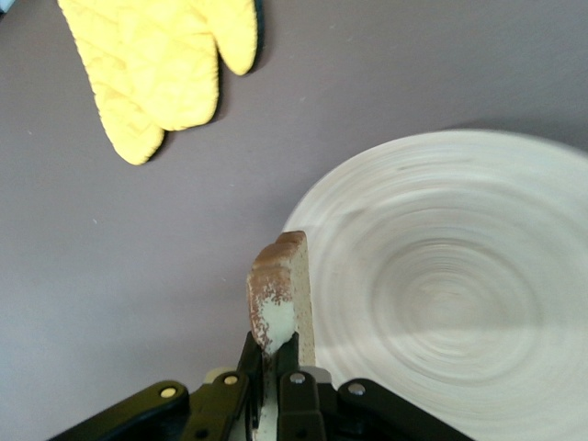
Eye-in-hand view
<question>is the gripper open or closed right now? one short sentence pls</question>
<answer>The gripper is closed on a slice of bread.</answer>
<question>Is the distance from the camera to the point at column 27, row 115 greater than the distance to the toast at pixel column 281, row 299? Return a boolean.</question>
<answer>true</answer>
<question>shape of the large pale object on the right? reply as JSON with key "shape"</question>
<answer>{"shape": "round"}</answer>
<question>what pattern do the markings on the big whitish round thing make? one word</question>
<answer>Swirl</answer>
<question>So how far away from us is the point at column 186, row 59 in this picture (millimeters)?</question>
<answer>343 mm</answer>
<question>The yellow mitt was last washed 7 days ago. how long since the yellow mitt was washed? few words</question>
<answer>7 days</answer>
